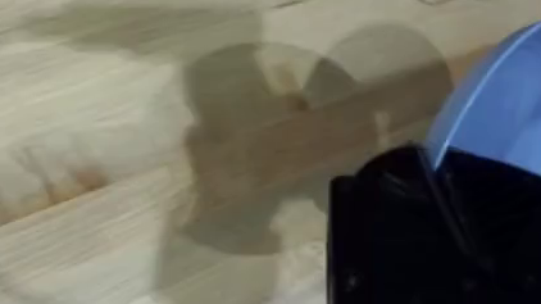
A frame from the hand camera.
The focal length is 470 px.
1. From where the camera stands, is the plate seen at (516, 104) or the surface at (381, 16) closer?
the plate seen at (516, 104)
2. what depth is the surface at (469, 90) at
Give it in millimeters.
~180 millimeters
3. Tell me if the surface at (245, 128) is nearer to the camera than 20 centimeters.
no
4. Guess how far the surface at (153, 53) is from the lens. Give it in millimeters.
~359 millimeters
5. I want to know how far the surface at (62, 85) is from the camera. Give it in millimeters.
~345 millimeters
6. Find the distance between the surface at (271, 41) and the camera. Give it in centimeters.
~38.2 centimeters
